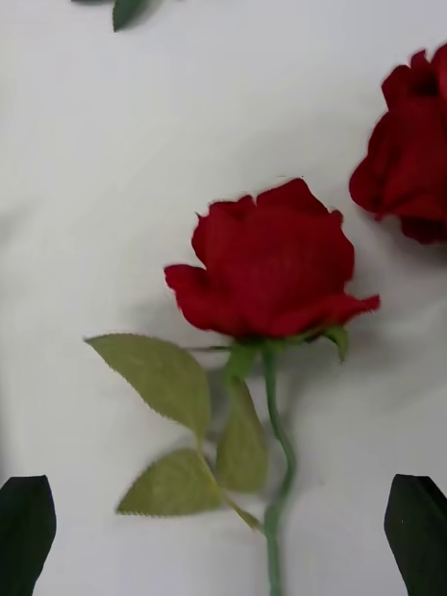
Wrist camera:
Input: How far off is pixel <275, 128> from whoever took this picture? Round it. Spell it out.
Output: twenty-three centimetres
Input: How far off is pixel <232, 291> from whoever took this picture? Round it. Spell it out.
Output: fifteen centimetres
Input: How far off is pixel <403, 121> from whoever took this picture? Round it. Spell it out.
Output: sixteen centimetres
Input: How far off is pixel <169, 463> from whoever took this picture? Round it. Spell it out.
Output: nineteen centimetres
Input: How far off is pixel <436, 481> from whoever took this picture? Round it. Spell it out.
Output: seventeen centimetres
Input: How far off is pixel <190, 372> from whoever took this picture? Round it. Spell it out.
Output: eighteen centimetres
